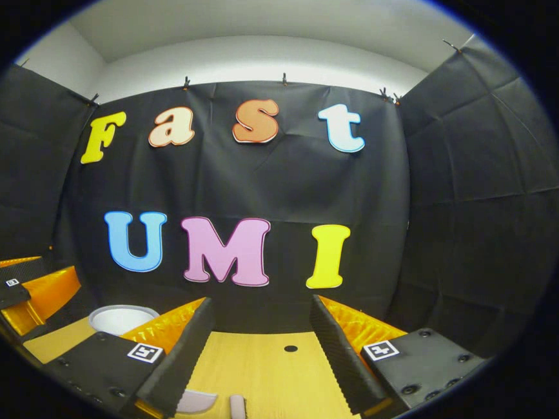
Find the depth of pixel <224, 148>.
Answer: ~726 mm.
Work out how far pixel <366, 296> is from the camera's viewpoint.
Answer: ~764 mm.
Depth of pixel <191, 136> from the viewer?
Answer: ~688 mm.
Pixel <166, 149> is how far from the camera?
Answer: ~682 mm.
Give me the direct distance from pixel <191, 136> to pixel <366, 296>.
Answer: ~1027 mm.
How far is pixel <166, 149> away from pixel <191, 234>?
Answer: ~383 mm.
What's the z-distance of pixel <251, 111> from the camera?
Answer: ~722 mm.
What's the range from the camera to pixel <191, 234>?
Answer: ~686 mm.
